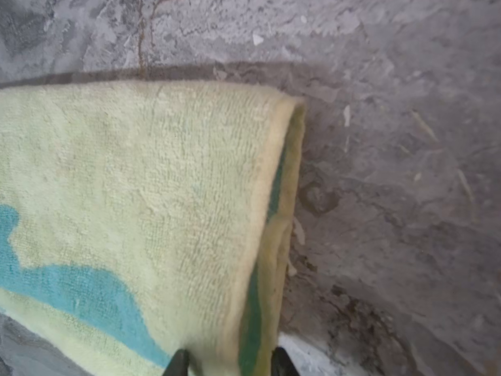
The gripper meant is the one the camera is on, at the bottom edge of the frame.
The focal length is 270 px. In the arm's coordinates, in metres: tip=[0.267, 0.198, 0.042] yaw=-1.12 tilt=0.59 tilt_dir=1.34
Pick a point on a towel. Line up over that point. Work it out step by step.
Towel: at (100, 202)
Spot straight below the gripper: (227, 364)
Error right in the image: about -0.066 m
Error up in the image: about 0.051 m
Image right, in the arm's axes = (cos(yaw), sin(yaw)) = (cos(-1.12), sin(-1.12)) = (0.436, -0.900)
Image up, in the arm's axes = (-sin(yaw), cos(yaw)) = (0.900, 0.436)
Move = error right * image right + error up * image up = -0.066 * (0.436, -0.900) + 0.051 * (0.900, 0.436) = (0.017, 0.082) m
New position = tip + move = (0.267, 0.198) + (0.017, 0.082) = (0.284, 0.280) m
Length of the move = sqrt(0.017^2 + 0.082^2) = 0.084 m
Lined up to begin with (within 0.02 m)? 0.084 >= 0.02, so no
